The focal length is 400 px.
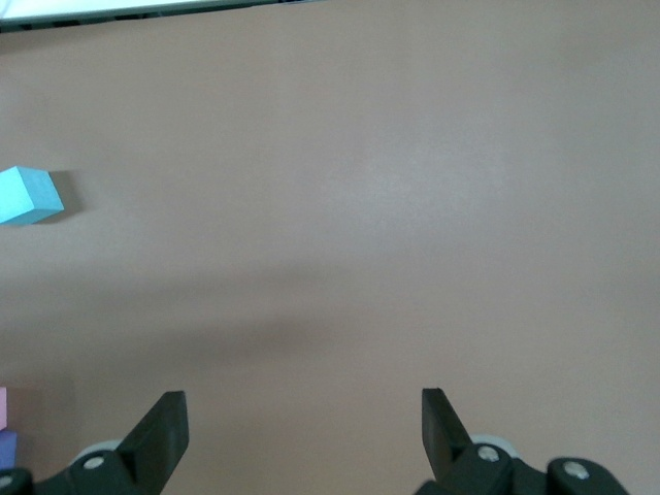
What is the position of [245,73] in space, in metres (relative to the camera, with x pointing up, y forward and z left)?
(0.251, 0.567, 0.124)

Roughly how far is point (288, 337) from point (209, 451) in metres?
0.215

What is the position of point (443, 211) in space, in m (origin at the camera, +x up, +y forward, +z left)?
(0.053, 0.573, -0.160)

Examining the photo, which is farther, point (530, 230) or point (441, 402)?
point (530, 230)

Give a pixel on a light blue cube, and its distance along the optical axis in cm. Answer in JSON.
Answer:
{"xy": [29, 195], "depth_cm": 51.9}

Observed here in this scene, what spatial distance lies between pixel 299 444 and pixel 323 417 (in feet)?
0.187

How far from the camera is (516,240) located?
0.574 metres

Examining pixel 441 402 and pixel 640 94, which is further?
pixel 640 94

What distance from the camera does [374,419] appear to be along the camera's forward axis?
1.952ft

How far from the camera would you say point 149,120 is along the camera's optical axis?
573 mm

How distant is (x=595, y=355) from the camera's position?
0.581 m

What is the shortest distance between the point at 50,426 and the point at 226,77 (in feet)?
1.935

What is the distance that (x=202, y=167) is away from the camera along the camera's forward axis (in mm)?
576

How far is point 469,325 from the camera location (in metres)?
0.583

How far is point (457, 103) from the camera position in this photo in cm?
56.4

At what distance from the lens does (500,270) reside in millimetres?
577

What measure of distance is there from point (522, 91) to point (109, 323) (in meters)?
0.690
